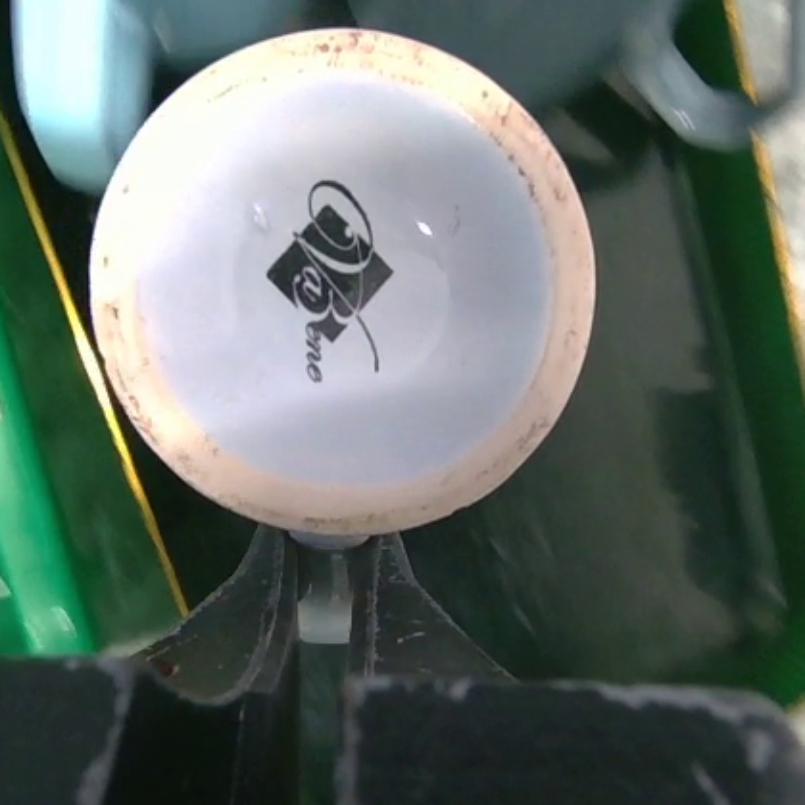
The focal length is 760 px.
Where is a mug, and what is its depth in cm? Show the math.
Position in the image: (342, 275)
Opposite edges: (163, 103), (521, 462)
Size in the image = √((521 - 163)² + (462 - 103)²) = 507 px
Physical size ≈ 6.6 cm
Depth = focal length · physical size / size in the image = 760 · 6.6 / 507 = 9.9 cm
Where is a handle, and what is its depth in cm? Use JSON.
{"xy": [717, 120], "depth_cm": 18.5}
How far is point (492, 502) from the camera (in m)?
0.216
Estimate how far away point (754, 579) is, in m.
0.236
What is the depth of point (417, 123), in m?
0.097
